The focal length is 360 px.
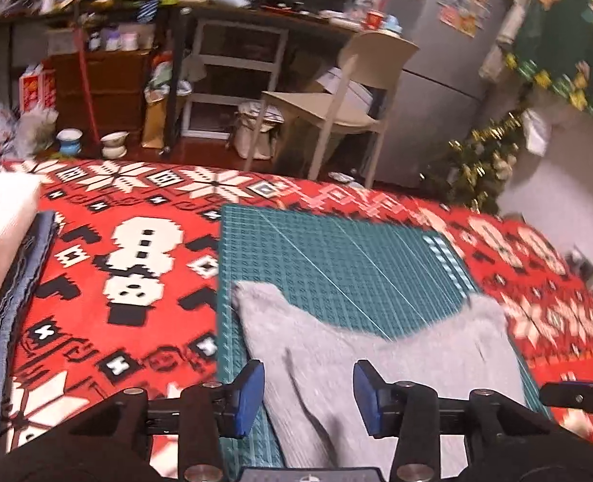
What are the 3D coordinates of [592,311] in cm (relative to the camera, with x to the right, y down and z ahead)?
(47.1, 9.6, 42.2)

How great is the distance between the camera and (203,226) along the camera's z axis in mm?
364

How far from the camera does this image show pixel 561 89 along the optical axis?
3.300 ft

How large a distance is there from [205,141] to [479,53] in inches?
57.35

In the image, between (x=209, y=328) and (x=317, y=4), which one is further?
(x=317, y=4)

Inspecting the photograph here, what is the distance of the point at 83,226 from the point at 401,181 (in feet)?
5.620

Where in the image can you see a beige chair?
[344, 97]

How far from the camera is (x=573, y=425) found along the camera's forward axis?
9.43 inches

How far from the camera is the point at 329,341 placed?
0.801 ft

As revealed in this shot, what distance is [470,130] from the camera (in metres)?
1.674

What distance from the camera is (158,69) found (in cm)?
151.5

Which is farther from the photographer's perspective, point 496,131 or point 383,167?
point 383,167

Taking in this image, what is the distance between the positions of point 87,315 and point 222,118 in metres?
1.777

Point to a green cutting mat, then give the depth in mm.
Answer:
(340,257), 372 mm

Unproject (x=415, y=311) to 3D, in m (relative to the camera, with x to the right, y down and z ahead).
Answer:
(0.115, 0.067, 0.330)

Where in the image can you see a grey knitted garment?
(388, 358)

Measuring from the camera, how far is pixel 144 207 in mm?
367

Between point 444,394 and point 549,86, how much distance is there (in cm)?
140.6

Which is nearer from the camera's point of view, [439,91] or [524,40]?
[524,40]

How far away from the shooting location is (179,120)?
176.6 centimetres
